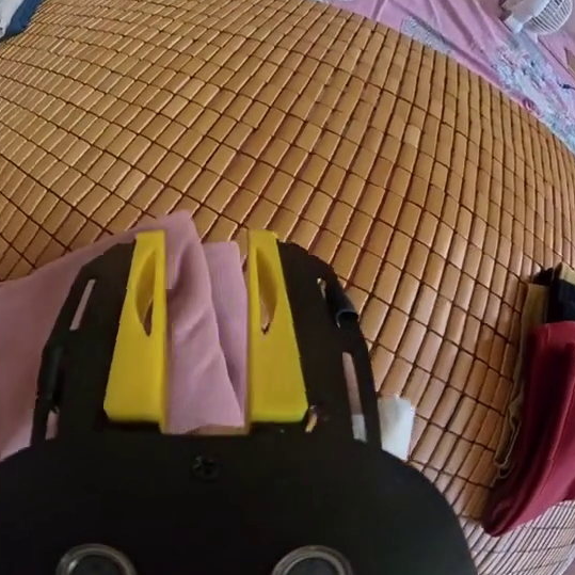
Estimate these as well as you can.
Tell me how far it is between point (109, 59) and the bamboo mat at pixel (248, 105). Give it in millimeters. Roughly is fine. Number only.
269
Along the viewing direction, how far away is the bamboo mat at pixel (248, 105), in millimeters? Roughly is fine. Number only.
356
How long would a straight line from point (220, 109) to point (460, 232) be, in millimeters? Roughly is fine. Number only.
359
If I'm looking through this camera, how far away is point (109, 59), in millimeters? Roughly is fine. Number only.
335
